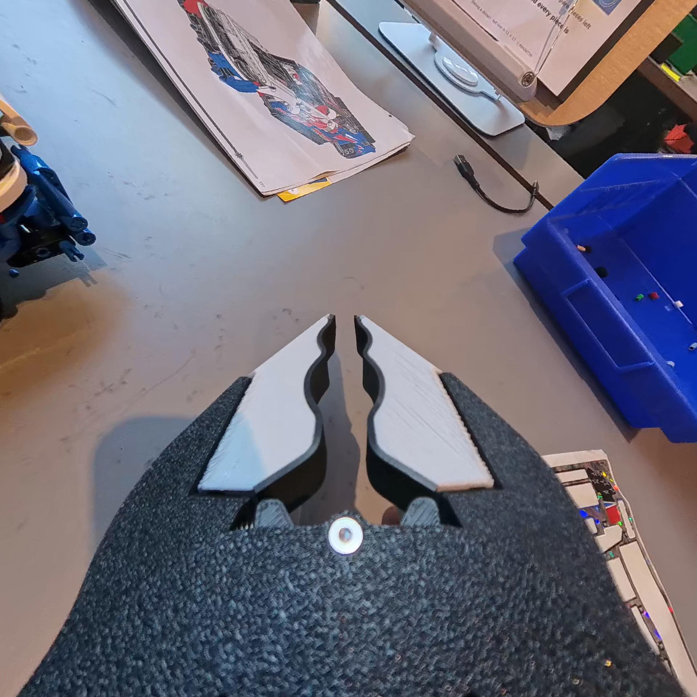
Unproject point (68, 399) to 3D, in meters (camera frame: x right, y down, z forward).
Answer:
(-0.122, 0.022, 0.127)

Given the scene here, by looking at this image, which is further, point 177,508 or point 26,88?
point 26,88

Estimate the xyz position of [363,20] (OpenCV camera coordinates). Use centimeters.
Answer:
(2.1, -44.7, 39.9)

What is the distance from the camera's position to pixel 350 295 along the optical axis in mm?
205

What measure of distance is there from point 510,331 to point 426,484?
228 millimetres

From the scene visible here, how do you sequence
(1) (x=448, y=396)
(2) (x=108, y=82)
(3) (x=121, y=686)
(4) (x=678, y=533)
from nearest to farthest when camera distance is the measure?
(3) (x=121, y=686)
(1) (x=448, y=396)
(2) (x=108, y=82)
(4) (x=678, y=533)

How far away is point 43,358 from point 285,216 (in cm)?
15.8

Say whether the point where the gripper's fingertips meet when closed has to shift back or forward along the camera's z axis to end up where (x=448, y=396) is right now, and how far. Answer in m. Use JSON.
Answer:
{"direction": "back", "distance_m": 0.065}

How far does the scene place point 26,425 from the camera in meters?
0.119

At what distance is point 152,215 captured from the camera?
17.5 centimetres

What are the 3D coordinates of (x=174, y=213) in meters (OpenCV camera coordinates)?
(-0.108, -0.084, 0.181)

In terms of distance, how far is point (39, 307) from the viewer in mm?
136

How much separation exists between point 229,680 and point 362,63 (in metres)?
0.493

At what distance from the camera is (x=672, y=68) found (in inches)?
43.07

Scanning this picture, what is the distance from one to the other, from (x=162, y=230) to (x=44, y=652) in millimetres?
188

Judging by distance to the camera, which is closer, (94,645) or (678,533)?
(94,645)

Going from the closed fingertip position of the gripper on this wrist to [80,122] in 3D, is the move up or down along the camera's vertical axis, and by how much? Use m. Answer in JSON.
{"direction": "up", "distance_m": 0.127}

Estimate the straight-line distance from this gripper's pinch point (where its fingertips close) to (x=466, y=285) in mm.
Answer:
152

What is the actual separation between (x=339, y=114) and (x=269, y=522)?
0.345m

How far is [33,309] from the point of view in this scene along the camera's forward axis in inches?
5.32

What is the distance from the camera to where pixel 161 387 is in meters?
0.141

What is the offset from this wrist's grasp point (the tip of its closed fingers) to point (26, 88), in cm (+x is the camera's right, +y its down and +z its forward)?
(-19.5, -14.4, 2.5)

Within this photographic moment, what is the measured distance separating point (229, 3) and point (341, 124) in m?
0.148

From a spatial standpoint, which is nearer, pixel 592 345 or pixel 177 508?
pixel 177 508

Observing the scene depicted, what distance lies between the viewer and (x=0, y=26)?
0.188 meters

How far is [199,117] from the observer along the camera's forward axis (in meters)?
0.220

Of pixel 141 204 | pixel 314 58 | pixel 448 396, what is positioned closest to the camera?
pixel 448 396
